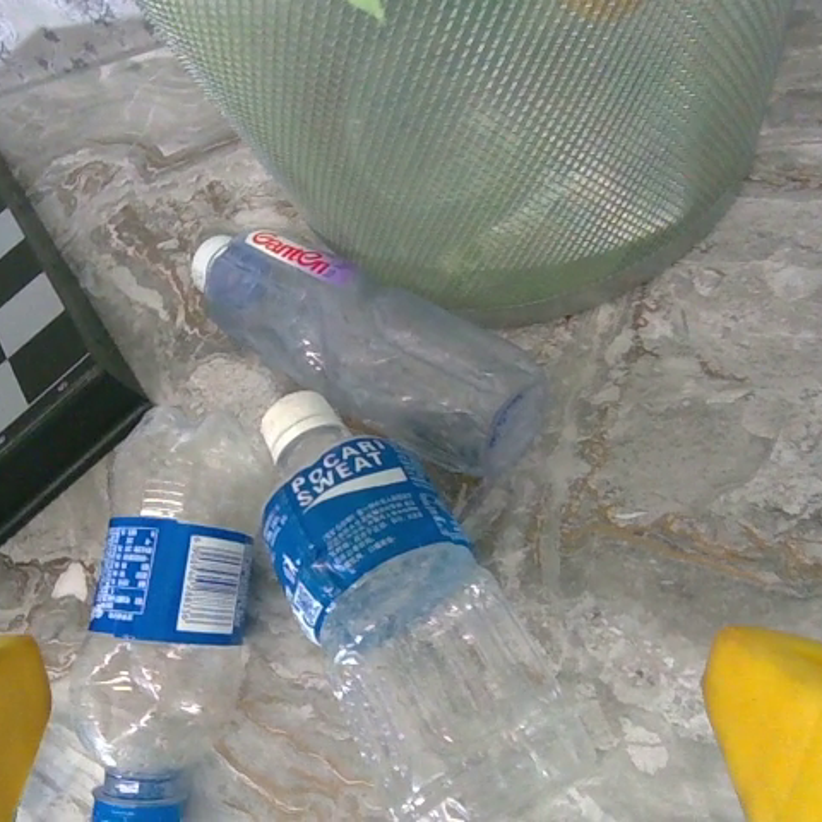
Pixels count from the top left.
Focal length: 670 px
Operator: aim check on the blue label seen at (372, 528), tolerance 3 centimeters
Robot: No.
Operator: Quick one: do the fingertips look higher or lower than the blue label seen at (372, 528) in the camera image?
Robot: Lower.
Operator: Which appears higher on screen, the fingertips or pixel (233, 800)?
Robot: The fingertips.
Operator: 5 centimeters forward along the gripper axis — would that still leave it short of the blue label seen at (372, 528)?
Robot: Yes.
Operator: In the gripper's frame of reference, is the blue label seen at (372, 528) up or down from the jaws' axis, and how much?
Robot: Down by 5.0 centimeters.
